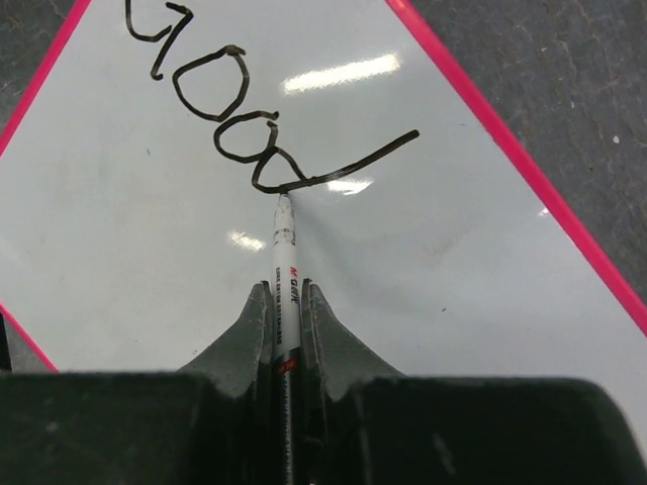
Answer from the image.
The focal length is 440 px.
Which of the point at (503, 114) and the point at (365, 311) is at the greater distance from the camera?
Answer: The point at (503, 114)
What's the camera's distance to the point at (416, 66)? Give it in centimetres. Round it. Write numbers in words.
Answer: Sixteen centimetres
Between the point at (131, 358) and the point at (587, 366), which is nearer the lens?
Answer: The point at (587, 366)
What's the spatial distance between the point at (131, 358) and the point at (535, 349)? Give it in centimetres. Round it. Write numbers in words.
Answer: Twenty-one centimetres
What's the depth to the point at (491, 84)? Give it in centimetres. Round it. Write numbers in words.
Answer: Forty-one centimetres
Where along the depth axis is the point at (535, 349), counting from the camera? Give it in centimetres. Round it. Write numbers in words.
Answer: Eighteen centimetres
